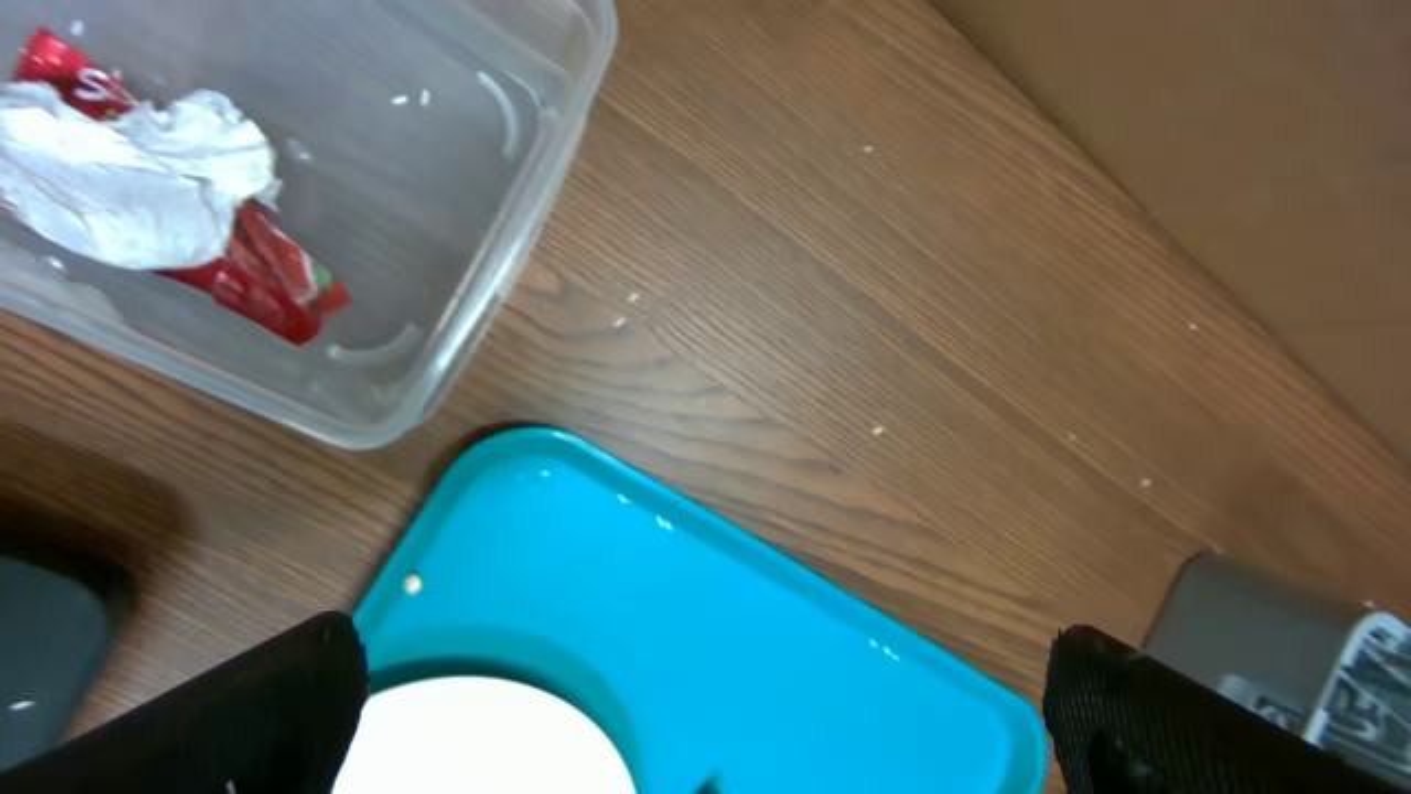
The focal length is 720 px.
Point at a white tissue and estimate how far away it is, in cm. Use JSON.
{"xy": [128, 186], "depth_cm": 25.2}
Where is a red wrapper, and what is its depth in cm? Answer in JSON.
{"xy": [267, 283], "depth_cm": 28.6}
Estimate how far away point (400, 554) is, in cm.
33.0
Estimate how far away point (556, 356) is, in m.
0.357
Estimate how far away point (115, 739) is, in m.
0.061
